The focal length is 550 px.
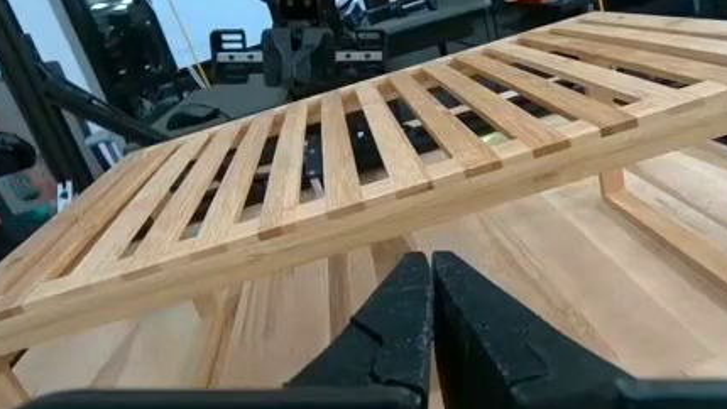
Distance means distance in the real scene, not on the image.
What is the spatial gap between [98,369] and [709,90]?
513mm

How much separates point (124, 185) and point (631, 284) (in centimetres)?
35.3

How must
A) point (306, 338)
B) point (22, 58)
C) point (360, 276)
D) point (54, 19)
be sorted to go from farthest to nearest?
point (54, 19) → point (22, 58) → point (360, 276) → point (306, 338)

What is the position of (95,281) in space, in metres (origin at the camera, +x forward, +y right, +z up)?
(0.211, -0.101, -0.029)

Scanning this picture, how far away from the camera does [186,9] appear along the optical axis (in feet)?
11.394

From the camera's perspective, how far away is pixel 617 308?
1.217 feet

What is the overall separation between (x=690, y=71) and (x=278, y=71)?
0.395 metres

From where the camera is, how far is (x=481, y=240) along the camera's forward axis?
0.515 m

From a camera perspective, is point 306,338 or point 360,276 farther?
point 360,276

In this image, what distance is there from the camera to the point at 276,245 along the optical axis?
21.0 cm

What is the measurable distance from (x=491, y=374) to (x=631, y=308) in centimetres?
34.5

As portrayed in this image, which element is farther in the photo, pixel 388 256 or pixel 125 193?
pixel 388 256

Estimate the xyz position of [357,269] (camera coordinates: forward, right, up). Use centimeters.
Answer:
(53.5, -0.5, -6.3)

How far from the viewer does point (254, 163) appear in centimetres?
30.0

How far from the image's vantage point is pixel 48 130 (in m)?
0.732

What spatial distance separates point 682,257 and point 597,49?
0.586 ft

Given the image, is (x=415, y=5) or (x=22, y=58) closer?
(x=22, y=58)

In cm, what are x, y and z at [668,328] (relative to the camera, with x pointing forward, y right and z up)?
(33.8, 19.0, -7.7)

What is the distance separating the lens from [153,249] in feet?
0.739

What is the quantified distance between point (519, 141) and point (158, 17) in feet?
12.357

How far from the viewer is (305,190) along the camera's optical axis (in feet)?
0.839

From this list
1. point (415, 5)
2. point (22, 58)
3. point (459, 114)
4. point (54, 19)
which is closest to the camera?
point (459, 114)

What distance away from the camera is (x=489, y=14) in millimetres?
1110
